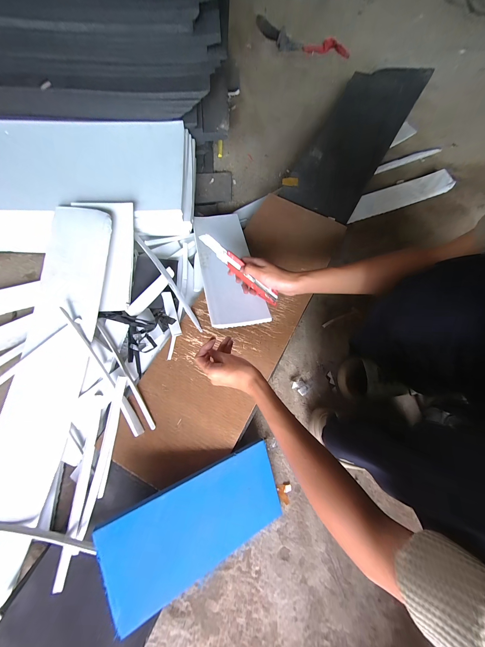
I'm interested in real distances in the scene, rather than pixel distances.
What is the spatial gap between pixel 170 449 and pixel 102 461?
0.125m

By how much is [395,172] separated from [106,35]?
2.787 ft

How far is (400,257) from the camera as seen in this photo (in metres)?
0.312

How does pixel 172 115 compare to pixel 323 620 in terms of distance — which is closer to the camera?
pixel 323 620

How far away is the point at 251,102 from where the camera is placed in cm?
84.5

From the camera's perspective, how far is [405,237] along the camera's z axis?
25.04 inches

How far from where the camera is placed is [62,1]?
1.295ft

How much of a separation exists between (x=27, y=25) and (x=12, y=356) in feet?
2.166

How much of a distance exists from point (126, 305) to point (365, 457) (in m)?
0.554

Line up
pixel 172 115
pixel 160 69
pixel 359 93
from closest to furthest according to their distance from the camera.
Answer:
pixel 160 69 < pixel 172 115 < pixel 359 93

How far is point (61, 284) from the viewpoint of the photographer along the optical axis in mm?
436

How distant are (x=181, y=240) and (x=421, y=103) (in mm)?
1060

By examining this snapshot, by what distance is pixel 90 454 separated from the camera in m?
0.411

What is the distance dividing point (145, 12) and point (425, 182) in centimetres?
84.0

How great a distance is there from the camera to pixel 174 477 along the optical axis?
388 millimetres

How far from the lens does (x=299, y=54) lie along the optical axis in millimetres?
915

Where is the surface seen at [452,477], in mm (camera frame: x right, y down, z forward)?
(344, 252, 355)

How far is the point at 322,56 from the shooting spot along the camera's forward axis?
0.947 metres

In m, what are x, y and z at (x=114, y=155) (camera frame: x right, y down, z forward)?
(-0.318, -0.417, 0.537)

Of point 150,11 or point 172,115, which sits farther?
point 172,115

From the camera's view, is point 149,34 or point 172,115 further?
point 172,115

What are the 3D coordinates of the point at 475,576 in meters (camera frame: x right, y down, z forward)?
(0.159, 0.173, 0.148)

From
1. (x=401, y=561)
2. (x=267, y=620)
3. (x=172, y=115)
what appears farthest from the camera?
(x=172, y=115)
